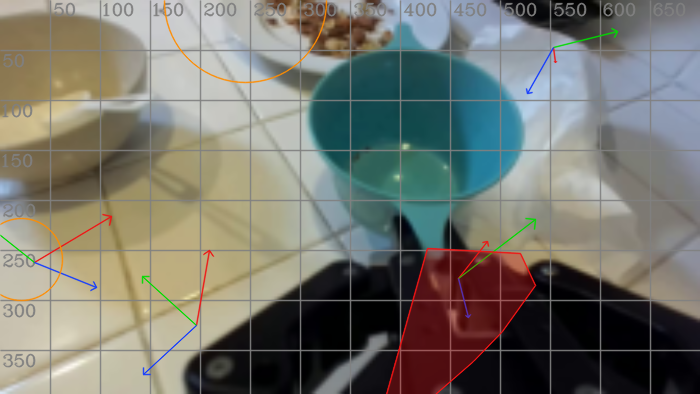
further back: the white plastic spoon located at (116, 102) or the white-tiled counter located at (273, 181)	white-tiled counter
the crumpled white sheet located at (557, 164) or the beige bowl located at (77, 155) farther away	crumpled white sheet
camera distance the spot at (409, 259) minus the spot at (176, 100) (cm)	-18
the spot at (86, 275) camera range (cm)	21
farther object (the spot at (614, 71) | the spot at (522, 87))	spot at (614, 71)
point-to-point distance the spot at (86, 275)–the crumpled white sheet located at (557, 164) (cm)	27
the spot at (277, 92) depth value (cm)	32
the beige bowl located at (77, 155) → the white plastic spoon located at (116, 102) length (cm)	4
